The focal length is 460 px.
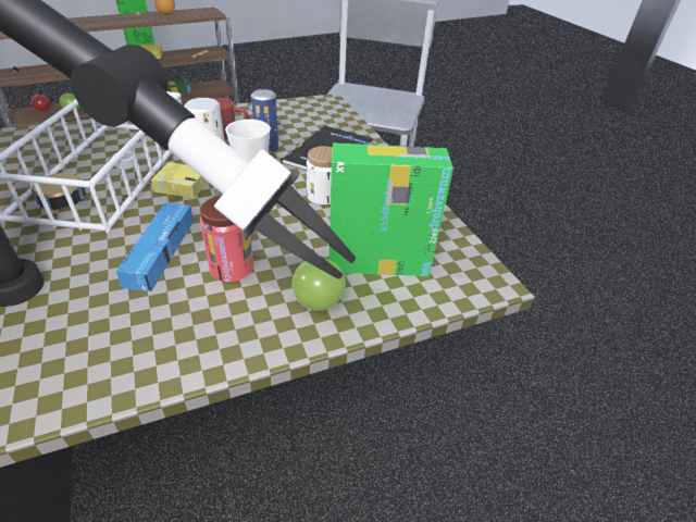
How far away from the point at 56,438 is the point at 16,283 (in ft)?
0.857

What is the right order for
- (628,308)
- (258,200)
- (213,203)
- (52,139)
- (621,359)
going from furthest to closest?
1. (628,308)
2. (621,359)
3. (52,139)
4. (213,203)
5. (258,200)

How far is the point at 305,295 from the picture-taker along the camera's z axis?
26.42 inches

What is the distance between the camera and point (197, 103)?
3.299 ft

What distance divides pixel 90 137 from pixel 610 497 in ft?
5.329

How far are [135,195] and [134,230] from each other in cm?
10.3

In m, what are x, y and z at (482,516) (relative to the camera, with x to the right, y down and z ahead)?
(0.353, 0.671, 1.220)

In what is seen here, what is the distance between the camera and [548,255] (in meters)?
2.066

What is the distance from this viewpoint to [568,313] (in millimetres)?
1796

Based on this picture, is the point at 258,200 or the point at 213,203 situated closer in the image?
the point at 258,200

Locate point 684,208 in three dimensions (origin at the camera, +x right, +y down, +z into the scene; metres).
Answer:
(1.752, -0.275, 2.416)

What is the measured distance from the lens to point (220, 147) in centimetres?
44.8

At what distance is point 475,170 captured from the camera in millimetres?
2612

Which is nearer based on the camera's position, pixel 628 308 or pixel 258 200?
pixel 258 200

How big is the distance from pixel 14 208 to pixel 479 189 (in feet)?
6.836

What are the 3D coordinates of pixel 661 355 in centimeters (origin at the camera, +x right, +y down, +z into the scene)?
(112.4, 33.7, 166.3)

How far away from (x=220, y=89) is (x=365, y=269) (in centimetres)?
165.0

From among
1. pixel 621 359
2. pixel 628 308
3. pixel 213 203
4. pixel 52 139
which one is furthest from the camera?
pixel 628 308

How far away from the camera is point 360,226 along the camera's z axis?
2.350 ft

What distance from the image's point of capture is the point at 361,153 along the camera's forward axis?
0.667 metres

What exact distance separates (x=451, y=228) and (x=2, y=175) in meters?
0.787

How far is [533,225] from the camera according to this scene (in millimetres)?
2231
